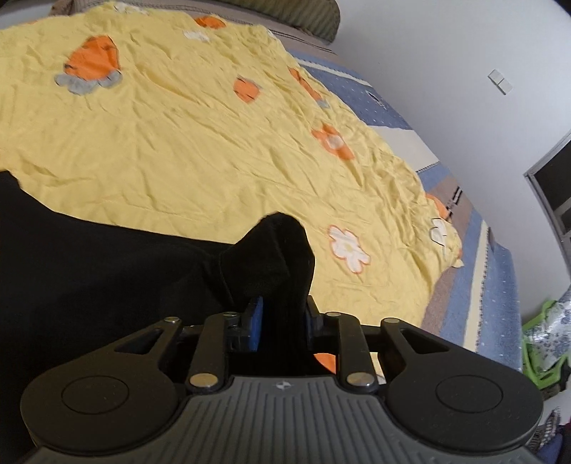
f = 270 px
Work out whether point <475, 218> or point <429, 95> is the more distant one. point <429, 95>
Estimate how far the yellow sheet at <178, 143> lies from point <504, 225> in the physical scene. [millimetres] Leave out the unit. 1728
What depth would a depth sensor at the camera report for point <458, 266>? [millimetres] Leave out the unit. 611
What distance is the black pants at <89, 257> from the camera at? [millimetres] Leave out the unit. 150
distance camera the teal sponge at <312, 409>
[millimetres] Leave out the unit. can't see any teal sponge
